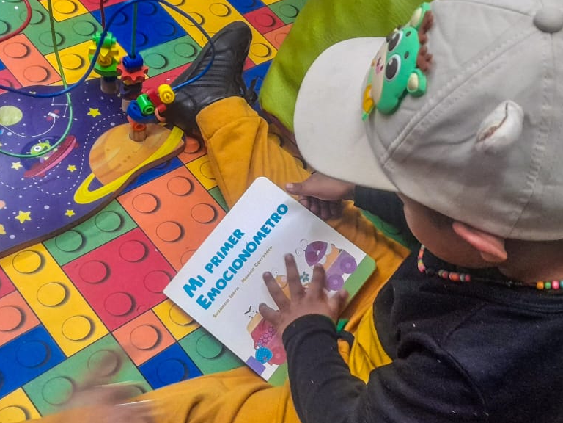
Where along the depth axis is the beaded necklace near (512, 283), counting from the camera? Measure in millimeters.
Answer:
551 mm.
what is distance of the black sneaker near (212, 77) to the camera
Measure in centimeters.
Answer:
92.0 cm.
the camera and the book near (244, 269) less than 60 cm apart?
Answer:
No.
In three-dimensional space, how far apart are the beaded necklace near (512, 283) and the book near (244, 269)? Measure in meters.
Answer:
0.332 m.
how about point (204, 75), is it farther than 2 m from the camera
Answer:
No.
